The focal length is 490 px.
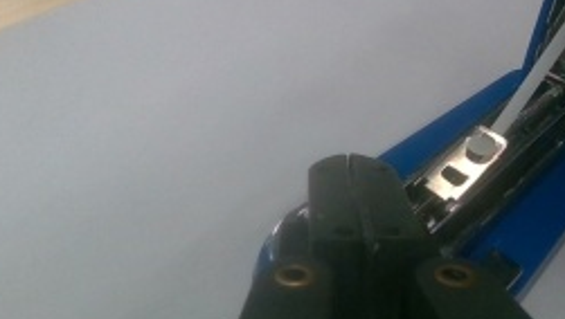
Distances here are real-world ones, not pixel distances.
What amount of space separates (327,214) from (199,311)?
0.06 metres

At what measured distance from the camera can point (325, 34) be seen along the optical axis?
21.7 centimetres

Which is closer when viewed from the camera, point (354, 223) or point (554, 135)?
point (354, 223)

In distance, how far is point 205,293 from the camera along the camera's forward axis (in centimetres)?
13.4

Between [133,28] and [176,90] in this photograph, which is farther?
[133,28]

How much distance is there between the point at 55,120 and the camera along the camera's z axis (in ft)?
0.60

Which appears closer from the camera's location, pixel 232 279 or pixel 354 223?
pixel 354 223

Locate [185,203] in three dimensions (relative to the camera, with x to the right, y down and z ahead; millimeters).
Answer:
(-30, 14, 155)

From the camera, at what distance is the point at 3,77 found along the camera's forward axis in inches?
7.92

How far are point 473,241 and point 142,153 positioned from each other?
0.366 ft

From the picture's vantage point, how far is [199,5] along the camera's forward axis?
0.772ft

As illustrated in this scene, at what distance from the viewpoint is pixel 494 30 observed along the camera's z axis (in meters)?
0.22

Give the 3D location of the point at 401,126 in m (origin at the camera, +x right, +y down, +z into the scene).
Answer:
(0.043, -0.012, 0.176)

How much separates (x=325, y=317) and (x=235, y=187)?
100mm

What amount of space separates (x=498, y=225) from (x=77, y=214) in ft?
0.41

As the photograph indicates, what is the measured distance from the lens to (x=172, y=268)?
0.14 meters

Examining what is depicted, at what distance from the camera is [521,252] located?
12.7 cm

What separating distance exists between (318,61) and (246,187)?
0.07 metres

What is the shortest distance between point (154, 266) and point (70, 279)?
23 mm

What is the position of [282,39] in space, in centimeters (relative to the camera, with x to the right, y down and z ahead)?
(0.0, -5.2, 21.5)

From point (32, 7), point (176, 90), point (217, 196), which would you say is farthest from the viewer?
point (32, 7)

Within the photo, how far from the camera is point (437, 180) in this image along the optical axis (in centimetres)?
10.2

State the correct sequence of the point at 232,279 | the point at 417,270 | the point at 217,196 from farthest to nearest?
1. the point at 217,196
2. the point at 232,279
3. the point at 417,270
